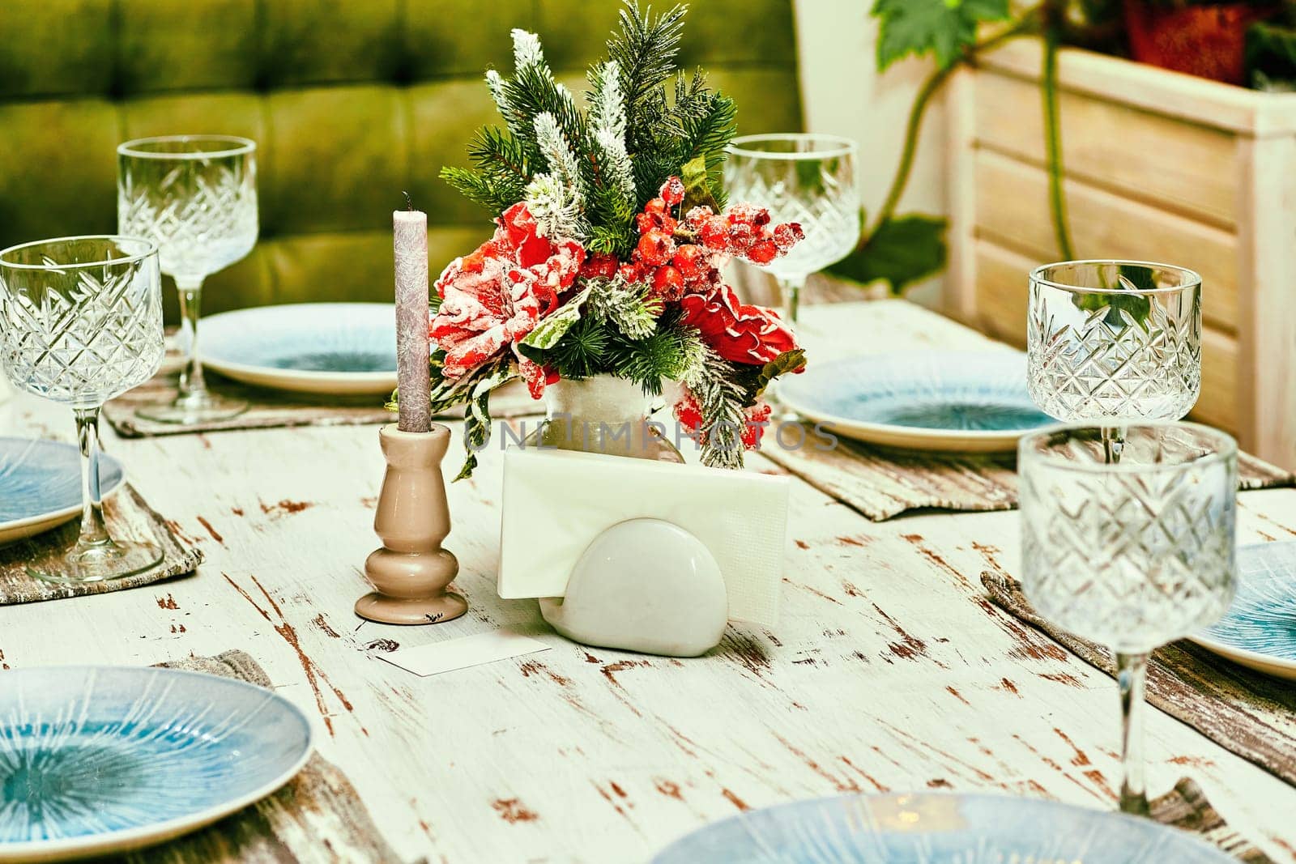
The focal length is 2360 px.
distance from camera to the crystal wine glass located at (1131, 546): 0.99 m
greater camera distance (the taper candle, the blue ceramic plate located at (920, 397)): the blue ceramic plate
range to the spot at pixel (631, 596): 1.22 m
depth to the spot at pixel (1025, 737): 1.12 m
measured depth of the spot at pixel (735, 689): 1.18 m
